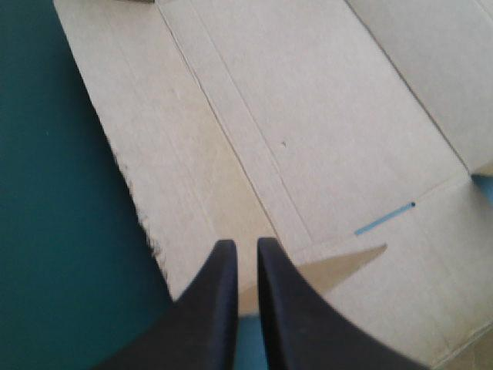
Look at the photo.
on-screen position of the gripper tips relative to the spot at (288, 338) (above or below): Above.
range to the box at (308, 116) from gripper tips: 9.3 inches.
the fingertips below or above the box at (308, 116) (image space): Below.
